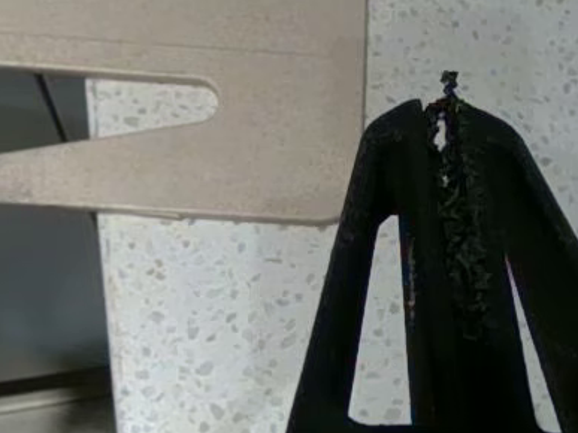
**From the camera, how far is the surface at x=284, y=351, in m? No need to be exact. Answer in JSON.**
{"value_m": 0.29}

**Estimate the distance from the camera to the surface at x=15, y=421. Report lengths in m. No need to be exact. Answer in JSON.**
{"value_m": 1.13}

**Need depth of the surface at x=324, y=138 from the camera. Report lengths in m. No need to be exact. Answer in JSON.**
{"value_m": 0.31}

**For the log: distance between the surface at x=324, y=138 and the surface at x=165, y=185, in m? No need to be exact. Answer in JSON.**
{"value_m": 0.05}

